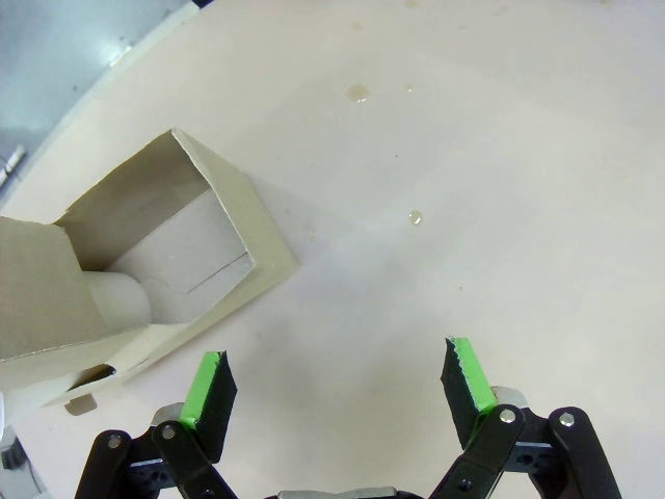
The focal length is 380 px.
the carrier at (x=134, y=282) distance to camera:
26 centimeters
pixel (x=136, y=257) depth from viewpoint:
26 centimeters
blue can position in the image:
blue can not found
